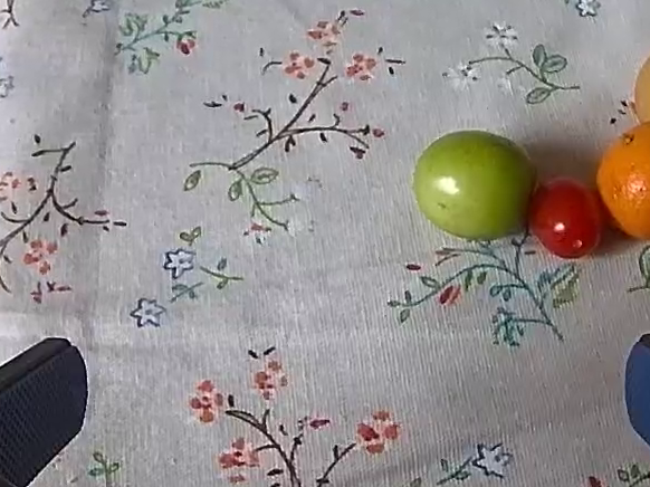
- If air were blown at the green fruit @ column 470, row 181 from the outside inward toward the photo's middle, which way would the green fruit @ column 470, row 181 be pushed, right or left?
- left
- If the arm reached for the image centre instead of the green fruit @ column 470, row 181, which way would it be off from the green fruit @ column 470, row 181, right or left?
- left
